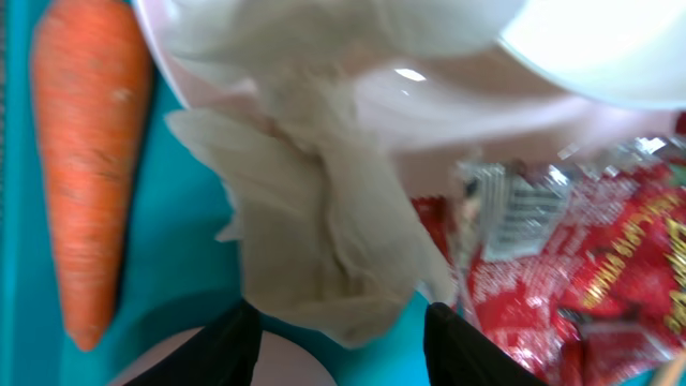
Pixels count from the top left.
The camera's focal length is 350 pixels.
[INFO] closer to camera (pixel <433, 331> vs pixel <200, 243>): pixel <433, 331>
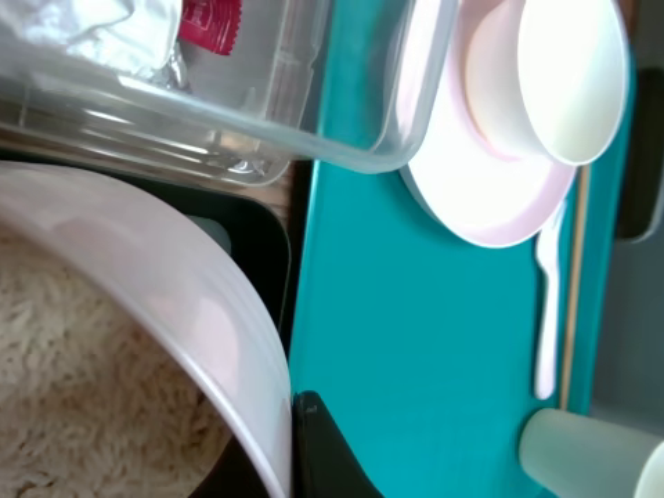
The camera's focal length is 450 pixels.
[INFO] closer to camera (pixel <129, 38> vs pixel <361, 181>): pixel <129, 38>
